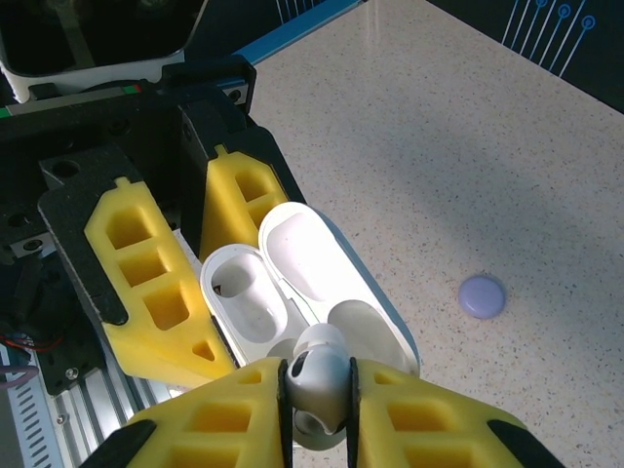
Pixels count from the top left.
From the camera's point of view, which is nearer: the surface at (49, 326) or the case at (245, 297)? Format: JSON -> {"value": "case at (245, 297)"}
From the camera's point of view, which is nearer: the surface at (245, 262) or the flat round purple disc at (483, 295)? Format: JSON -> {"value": "surface at (245, 262)"}
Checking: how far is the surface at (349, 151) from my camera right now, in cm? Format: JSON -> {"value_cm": 57}
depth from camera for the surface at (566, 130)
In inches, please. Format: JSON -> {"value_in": 21}
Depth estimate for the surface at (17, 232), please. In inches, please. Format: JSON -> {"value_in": 5}
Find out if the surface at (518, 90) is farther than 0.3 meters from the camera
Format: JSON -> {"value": true}
